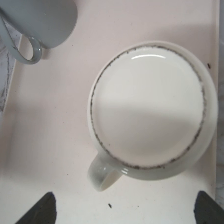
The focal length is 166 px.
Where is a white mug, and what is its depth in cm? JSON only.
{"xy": [151, 110], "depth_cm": 9.7}
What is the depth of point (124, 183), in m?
0.17
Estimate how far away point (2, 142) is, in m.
0.24
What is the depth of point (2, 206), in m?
0.22
